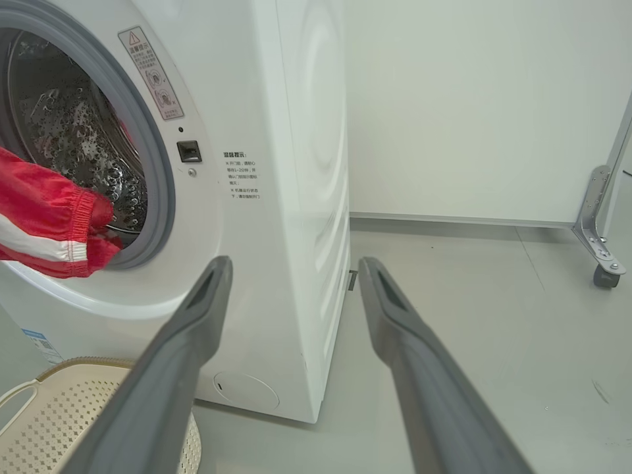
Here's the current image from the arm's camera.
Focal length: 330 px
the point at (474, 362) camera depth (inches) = 25
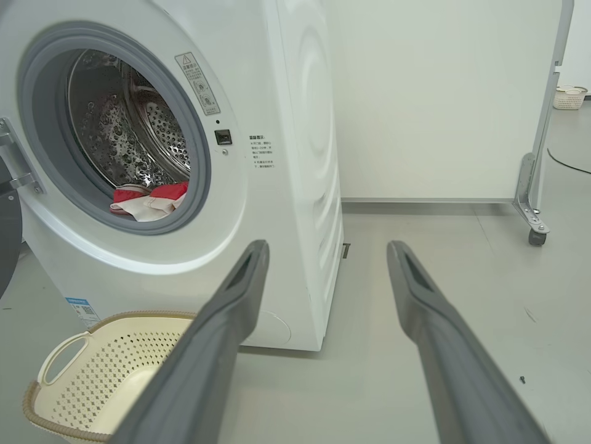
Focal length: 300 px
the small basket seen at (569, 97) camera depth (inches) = 87
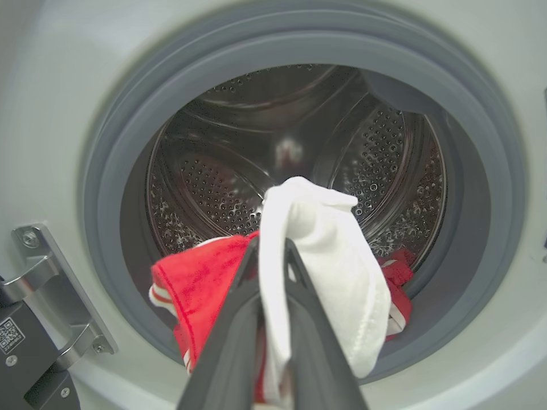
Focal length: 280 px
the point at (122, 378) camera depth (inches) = 10
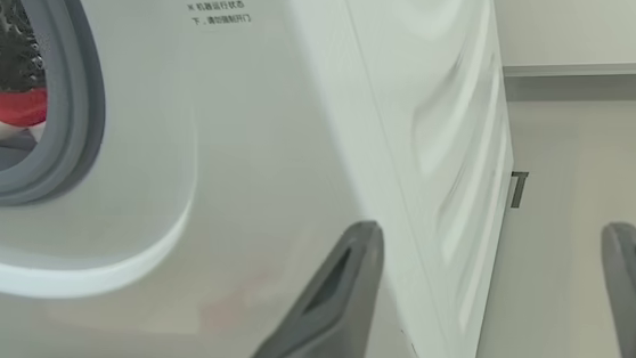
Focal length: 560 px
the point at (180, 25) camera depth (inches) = 11
